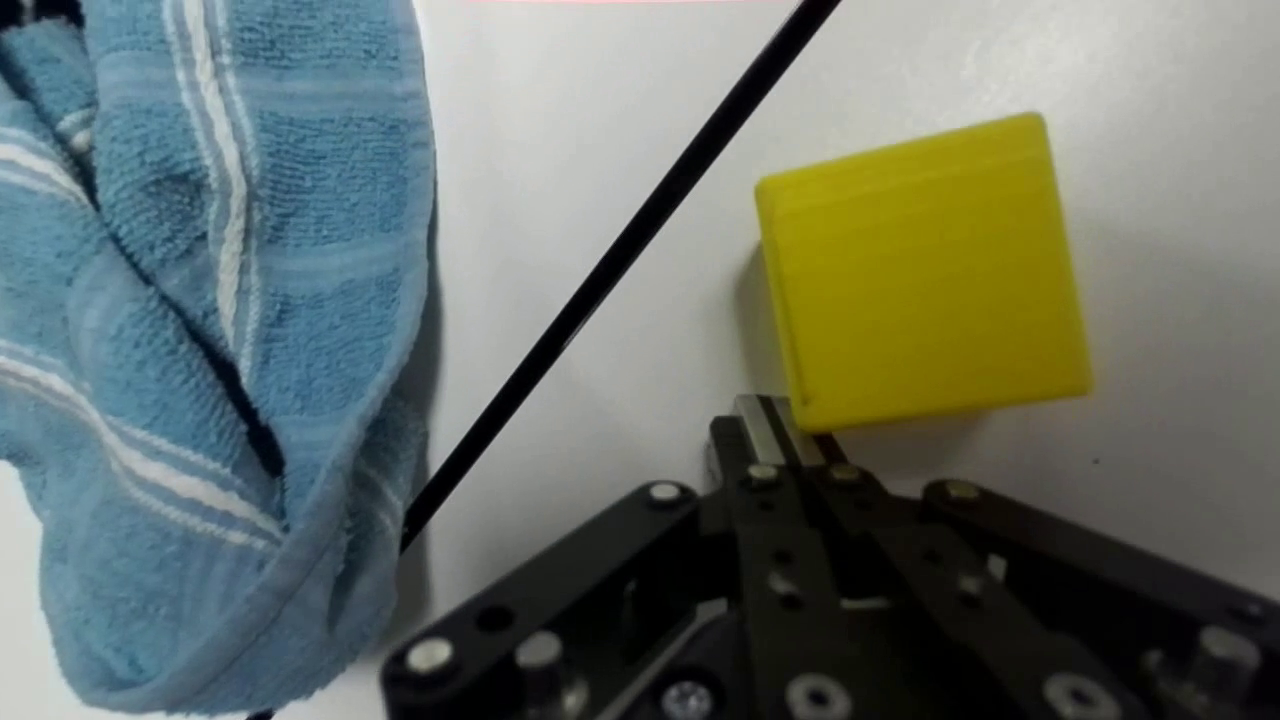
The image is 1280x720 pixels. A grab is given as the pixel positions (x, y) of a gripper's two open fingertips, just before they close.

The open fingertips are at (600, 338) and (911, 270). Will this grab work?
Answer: No

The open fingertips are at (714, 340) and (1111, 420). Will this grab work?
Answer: Yes

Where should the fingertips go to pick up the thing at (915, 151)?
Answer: [[733, 326], [1086, 256]]

